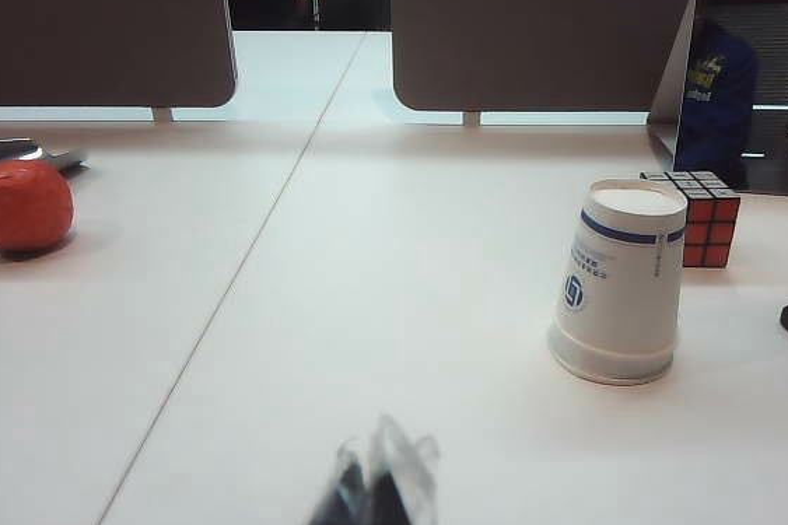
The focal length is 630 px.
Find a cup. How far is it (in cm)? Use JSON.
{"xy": [617, 280], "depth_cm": 34.2}
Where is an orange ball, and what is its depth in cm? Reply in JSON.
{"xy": [20, 203], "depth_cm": 46.6}
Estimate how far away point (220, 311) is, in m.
0.429
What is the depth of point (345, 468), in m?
0.307
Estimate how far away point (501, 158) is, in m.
0.699
